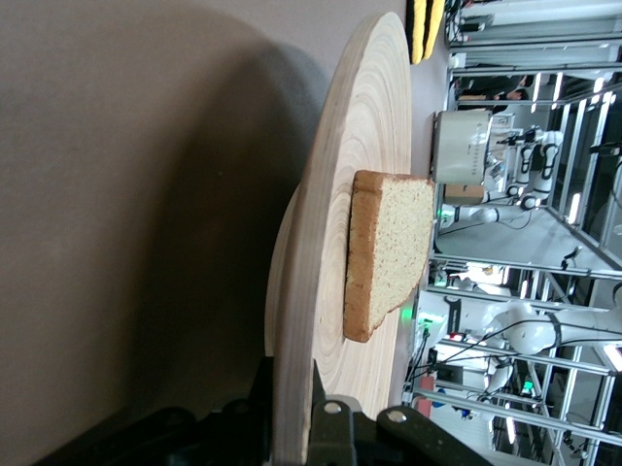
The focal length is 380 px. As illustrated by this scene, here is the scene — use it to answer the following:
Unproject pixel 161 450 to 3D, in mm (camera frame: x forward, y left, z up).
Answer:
(101, 41, -58)

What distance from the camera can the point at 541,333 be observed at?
1114 millimetres

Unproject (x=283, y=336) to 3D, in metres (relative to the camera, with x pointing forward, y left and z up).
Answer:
(0.105, 0.009, -0.028)

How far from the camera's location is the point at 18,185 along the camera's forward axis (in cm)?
7.6

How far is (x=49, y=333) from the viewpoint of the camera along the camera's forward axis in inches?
3.32

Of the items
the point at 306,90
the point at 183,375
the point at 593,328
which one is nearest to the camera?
the point at 183,375

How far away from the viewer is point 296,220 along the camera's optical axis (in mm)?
113

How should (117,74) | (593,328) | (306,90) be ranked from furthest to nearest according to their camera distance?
(593,328)
(306,90)
(117,74)

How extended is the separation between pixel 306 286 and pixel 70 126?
0.229ft

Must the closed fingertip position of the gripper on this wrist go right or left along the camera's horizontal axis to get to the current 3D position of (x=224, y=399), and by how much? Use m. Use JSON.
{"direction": "left", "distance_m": 0.028}

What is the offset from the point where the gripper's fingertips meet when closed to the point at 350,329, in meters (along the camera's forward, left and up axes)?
(0.089, -0.035, 0.000)

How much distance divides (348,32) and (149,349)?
26.0 centimetres

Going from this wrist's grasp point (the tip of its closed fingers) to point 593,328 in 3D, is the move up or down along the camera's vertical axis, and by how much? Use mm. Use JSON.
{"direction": "down", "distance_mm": 205}

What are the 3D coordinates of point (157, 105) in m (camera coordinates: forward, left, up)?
(0.109, 0.045, 0.038)

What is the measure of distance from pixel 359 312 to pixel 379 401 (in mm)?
125

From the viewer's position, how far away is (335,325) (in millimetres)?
247

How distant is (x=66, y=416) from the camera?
9.1 cm

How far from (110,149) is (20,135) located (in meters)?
0.021

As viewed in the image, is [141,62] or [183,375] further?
[183,375]

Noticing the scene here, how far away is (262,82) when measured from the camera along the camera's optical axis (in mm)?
166

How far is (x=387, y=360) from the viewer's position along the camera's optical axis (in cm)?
34.3

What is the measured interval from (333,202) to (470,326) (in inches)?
45.56

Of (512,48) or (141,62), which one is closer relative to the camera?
(141,62)

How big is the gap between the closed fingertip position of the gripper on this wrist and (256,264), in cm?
5.4

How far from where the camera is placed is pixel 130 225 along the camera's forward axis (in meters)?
0.104

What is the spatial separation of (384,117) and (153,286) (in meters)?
0.192

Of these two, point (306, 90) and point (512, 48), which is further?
point (512, 48)
